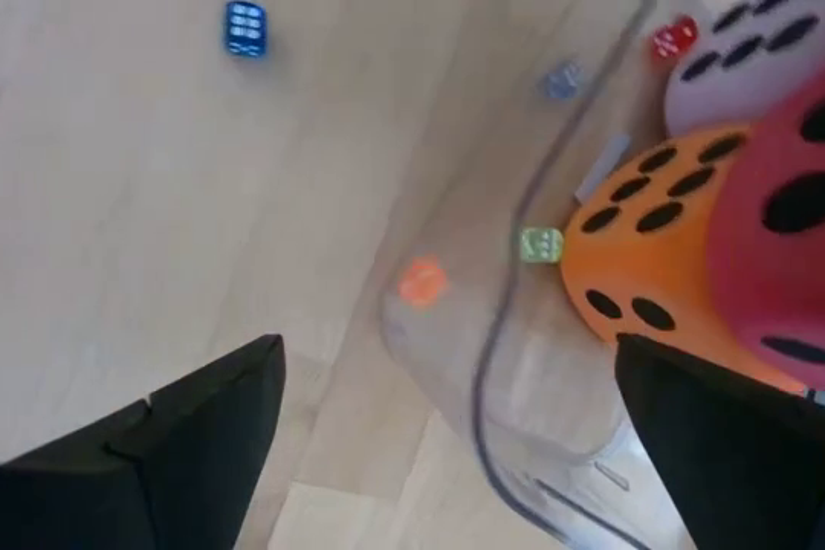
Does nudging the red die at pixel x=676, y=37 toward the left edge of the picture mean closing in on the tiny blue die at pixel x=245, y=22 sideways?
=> Yes.
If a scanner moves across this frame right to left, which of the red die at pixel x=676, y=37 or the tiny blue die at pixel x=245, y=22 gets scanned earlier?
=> The red die.
